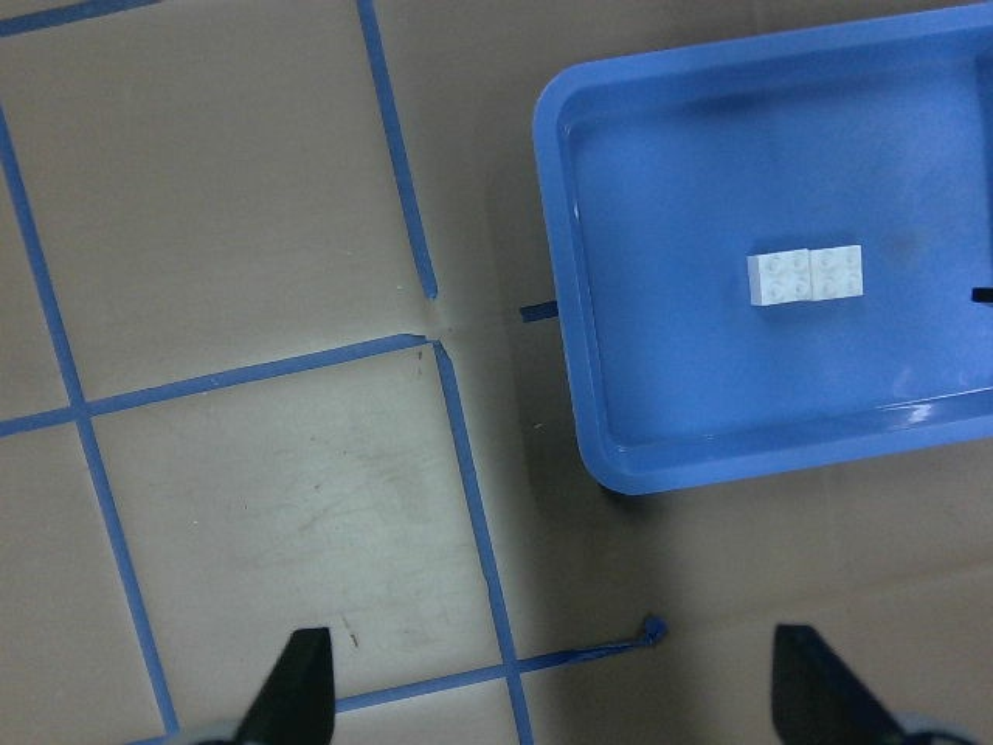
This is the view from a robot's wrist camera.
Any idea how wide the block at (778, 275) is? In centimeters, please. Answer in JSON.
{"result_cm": 3.7}

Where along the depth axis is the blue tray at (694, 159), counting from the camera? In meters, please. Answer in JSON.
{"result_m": 0.465}

